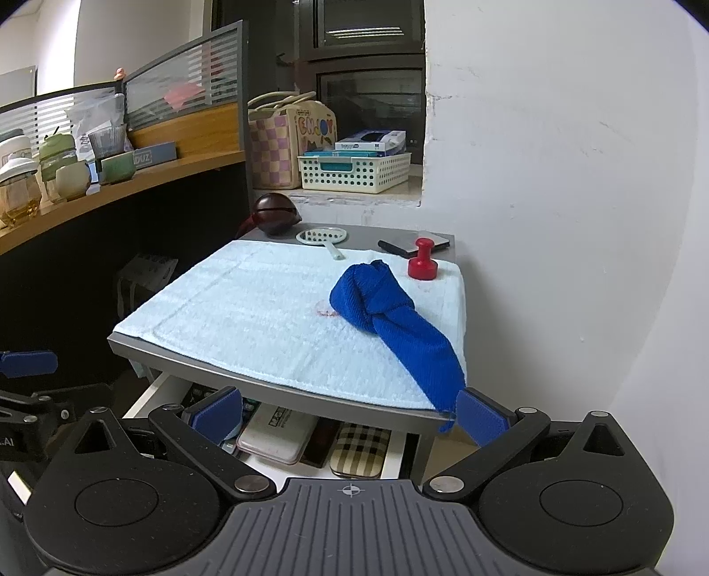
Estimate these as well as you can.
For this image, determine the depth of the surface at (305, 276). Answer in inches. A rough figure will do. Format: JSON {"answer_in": 18}
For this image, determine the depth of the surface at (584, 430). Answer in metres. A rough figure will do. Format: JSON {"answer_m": 0.07}
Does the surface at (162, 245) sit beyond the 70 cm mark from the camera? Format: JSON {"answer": true}
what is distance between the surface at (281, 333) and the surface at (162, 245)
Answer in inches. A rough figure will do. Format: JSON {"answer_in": 34}
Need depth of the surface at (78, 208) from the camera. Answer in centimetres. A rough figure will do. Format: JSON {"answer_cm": 38}
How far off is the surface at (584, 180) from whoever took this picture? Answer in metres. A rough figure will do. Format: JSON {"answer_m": 0.47}
